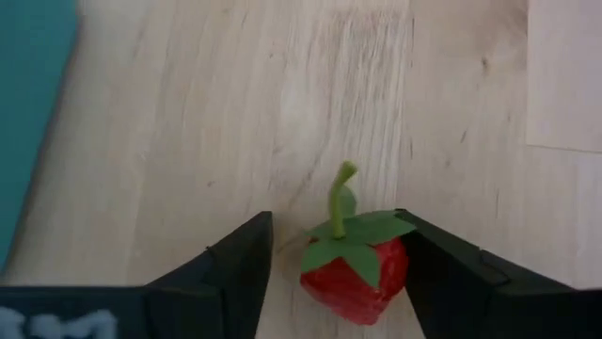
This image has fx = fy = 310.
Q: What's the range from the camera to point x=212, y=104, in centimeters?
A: 11.1 centimeters
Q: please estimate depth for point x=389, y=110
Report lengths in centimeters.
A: 11.1 centimeters
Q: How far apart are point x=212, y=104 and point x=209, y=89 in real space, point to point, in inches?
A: 0.2 inches
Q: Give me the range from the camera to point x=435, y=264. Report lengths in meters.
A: 0.076 meters
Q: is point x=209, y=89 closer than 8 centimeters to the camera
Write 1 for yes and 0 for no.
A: 0
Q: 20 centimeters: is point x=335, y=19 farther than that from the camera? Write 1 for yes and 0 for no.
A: 0
